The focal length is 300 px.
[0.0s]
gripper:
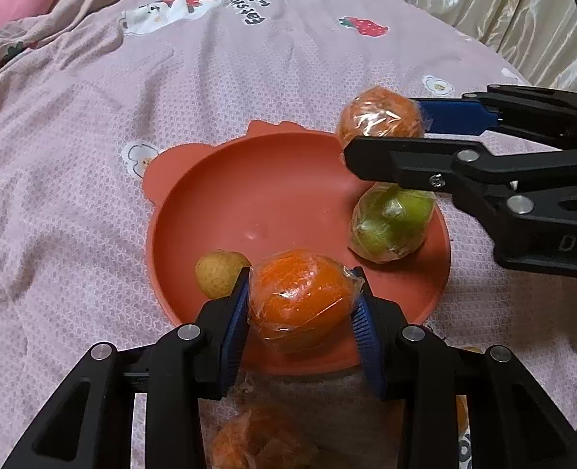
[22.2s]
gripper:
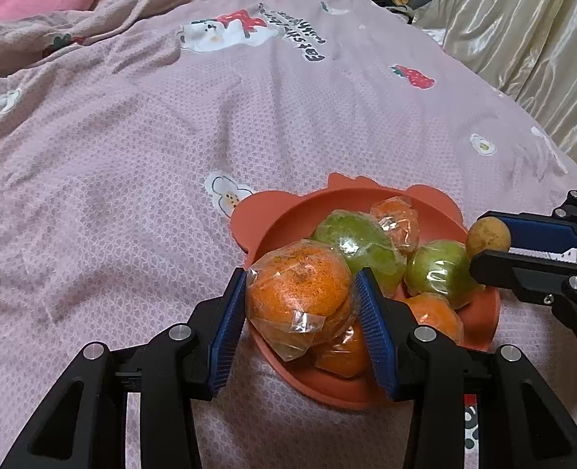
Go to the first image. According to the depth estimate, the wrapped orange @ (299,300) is 3.7 inches from the camera.
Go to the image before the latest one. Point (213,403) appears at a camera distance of 4.6 inches.
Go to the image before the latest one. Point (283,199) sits 6.7 inches from the camera.
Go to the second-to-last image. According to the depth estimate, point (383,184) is 5.8 inches from the camera.
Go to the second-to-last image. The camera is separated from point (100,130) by 6.4 inches.
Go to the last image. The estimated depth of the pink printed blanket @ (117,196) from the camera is 5.9 inches.
